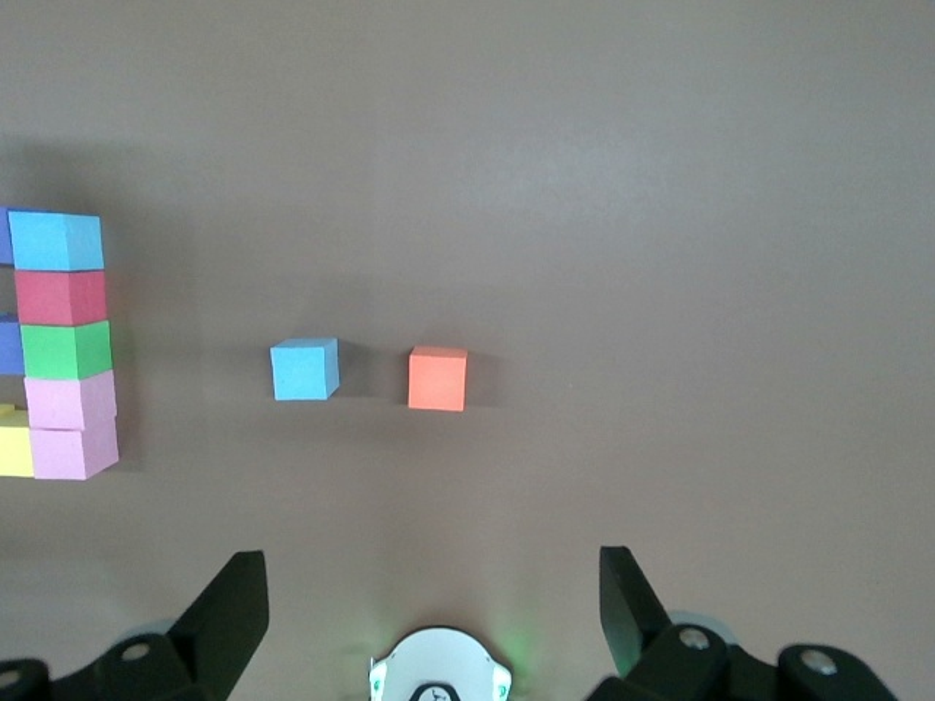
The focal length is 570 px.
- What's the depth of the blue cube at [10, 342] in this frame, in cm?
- approx. 63.3 cm
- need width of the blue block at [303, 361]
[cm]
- approx. 7.0 cm
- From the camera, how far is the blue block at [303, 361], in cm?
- approx. 61.5 cm
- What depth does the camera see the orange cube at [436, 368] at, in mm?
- approx. 619 mm
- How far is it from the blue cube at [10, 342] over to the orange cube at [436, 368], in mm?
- approx. 483 mm
